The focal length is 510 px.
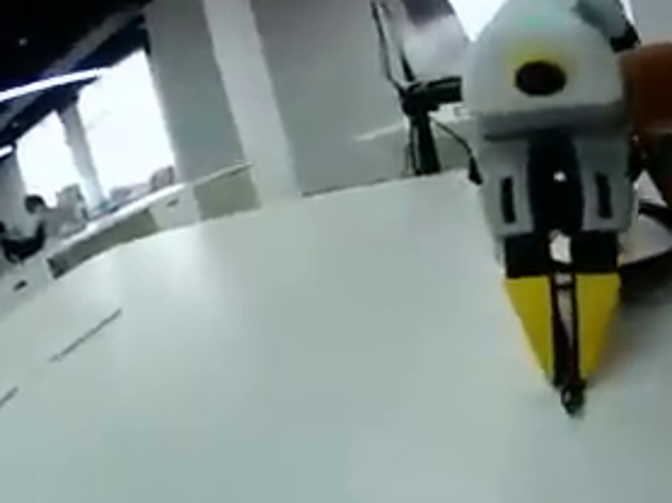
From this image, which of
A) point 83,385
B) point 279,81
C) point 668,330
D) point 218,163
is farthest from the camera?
point 279,81

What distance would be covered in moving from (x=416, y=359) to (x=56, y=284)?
3.529ft

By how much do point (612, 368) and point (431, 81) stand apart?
2.486 feet

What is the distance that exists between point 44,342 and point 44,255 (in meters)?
2.48

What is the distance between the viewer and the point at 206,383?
12.43 inches

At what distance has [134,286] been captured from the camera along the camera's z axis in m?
0.70

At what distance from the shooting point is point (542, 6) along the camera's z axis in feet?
0.68

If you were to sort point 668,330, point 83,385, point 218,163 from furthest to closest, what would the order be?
point 218,163
point 83,385
point 668,330

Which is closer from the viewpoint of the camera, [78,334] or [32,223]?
[78,334]

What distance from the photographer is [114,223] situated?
118.00 inches

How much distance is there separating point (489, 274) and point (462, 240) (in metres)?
0.10

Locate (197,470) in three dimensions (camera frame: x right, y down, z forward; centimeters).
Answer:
(-7.1, 10.2, 22.5)

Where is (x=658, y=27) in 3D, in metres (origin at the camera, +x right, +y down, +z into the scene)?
(2.716, -2.188, 3.598)

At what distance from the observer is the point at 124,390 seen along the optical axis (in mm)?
347

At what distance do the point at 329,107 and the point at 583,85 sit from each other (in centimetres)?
527.0

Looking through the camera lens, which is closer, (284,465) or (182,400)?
(284,465)

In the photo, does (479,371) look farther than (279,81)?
No

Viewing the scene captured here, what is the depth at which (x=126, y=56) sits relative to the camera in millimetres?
5224

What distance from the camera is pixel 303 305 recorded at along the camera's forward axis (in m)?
0.40

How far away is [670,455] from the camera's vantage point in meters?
0.14

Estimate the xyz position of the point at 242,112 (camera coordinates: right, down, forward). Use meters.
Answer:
(-0.859, -1.273, 4.469)

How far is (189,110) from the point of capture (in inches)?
179.23

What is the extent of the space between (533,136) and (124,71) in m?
6.04
